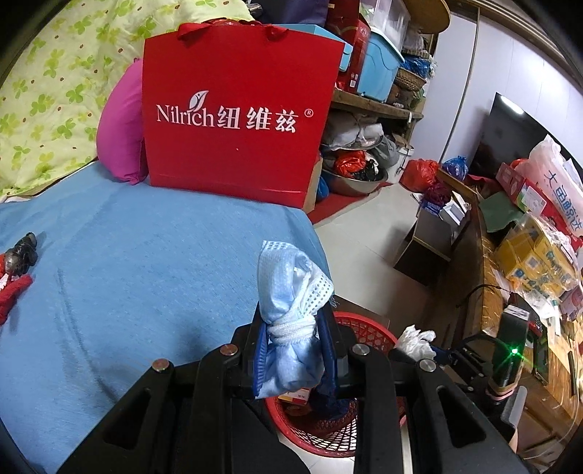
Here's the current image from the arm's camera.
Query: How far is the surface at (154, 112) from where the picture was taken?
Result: 11.4 inches
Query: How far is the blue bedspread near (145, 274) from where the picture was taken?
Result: 10.6 inches
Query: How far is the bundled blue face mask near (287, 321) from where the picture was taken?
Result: 3.8 inches
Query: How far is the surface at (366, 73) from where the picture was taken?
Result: 26.4 inches
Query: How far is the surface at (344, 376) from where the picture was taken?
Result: 2.6 inches
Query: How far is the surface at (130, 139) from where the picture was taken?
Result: 14.5 inches
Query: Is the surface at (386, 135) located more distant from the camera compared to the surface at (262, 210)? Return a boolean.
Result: true
